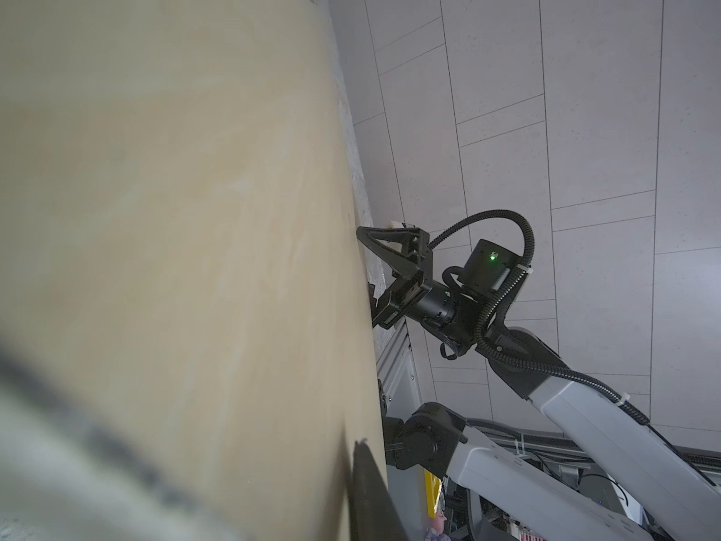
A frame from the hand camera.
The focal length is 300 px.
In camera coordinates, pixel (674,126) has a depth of 490mm.
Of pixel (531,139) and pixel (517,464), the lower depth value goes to pixel (517,464).
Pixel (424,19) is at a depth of 544mm.
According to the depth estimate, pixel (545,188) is 564mm from the camera.
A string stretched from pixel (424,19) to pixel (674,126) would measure 401mm.
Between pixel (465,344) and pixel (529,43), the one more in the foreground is pixel (465,344).
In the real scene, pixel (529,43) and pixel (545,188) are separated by 212mm, point to point.
